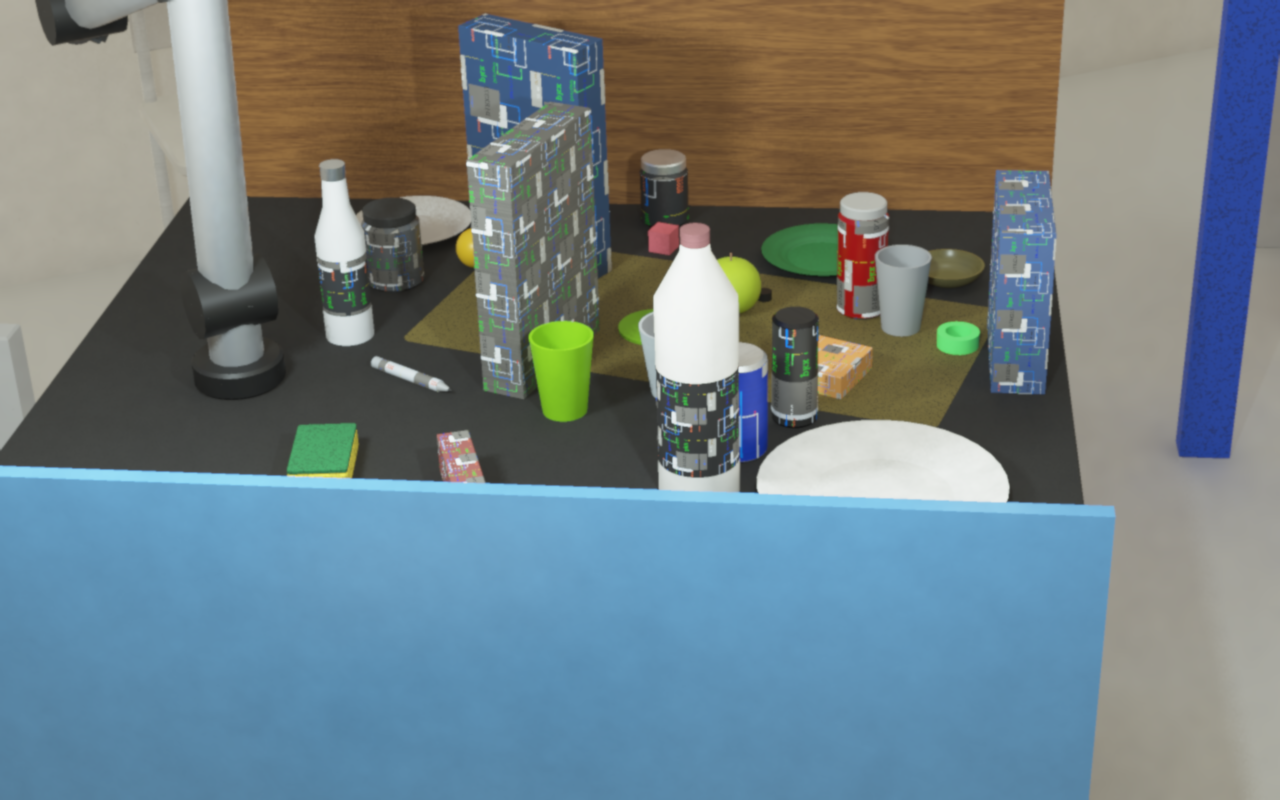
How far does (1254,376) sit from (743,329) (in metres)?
1.973

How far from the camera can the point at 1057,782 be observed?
7.293 feet

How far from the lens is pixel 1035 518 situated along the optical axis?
2.070 metres

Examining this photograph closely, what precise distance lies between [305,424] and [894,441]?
682 millimetres

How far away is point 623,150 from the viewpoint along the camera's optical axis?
305.9 cm

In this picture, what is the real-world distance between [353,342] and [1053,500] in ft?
2.949

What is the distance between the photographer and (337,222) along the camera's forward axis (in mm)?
2572

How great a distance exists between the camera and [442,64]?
302.7cm

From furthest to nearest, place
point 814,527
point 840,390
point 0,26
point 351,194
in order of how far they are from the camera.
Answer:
point 0,26, point 351,194, point 840,390, point 814,527

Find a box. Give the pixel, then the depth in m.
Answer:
[532, 239], 2.447 m

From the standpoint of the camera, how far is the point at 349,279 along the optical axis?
8.535 feet

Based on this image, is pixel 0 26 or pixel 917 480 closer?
pixel 917 480

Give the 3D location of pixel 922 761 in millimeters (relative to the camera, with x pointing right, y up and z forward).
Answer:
(297, -380, 2230)

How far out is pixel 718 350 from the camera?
2.195 m

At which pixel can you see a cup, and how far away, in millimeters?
(902, 287), 2580 millimeters

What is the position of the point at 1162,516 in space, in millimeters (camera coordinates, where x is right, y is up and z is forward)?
(945, -211, 3832)

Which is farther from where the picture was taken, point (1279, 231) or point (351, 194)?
point (1279, 231)

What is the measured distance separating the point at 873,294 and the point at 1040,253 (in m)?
0.296

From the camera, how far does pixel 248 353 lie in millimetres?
2527
